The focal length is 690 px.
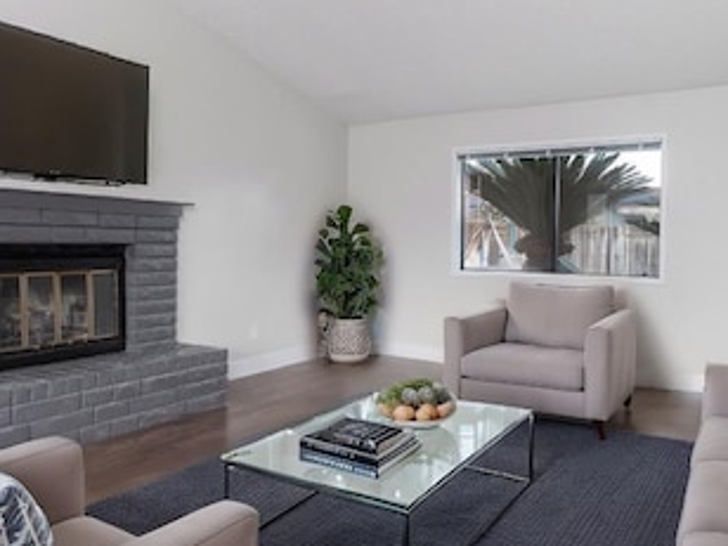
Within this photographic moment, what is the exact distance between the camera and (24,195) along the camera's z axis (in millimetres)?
3817

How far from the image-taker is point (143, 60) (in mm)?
4600

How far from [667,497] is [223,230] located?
3.53m

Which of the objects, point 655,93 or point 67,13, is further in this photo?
point 655,93

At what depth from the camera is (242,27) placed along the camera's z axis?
501 cm

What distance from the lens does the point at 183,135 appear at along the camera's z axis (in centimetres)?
491

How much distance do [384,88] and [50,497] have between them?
4572 millimetres

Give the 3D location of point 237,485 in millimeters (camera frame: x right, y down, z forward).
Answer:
(-592, 979, 3169)

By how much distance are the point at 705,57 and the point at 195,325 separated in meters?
4.03

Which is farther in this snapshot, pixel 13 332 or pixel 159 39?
pixel 159 39

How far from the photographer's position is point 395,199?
6.47 metres

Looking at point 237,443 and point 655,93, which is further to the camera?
point 655,93

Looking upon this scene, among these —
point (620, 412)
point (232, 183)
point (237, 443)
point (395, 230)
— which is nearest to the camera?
point (237, 443)

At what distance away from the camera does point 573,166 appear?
18.8 feet

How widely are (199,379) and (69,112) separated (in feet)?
6.08

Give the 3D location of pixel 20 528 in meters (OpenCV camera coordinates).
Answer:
(-0.63, 0.46, 1.23)

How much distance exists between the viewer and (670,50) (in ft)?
15.2

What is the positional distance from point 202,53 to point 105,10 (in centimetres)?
86

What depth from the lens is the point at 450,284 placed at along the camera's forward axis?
624 cm

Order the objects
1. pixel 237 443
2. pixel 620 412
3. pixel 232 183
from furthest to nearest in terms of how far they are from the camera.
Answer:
pixel 232 183, pixel 620 412, pixel 237 443

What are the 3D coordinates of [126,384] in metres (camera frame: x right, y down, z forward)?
(-1.41, 0.65, 3.99)

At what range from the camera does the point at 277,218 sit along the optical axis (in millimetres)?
5839

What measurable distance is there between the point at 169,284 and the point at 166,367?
0.73 metres
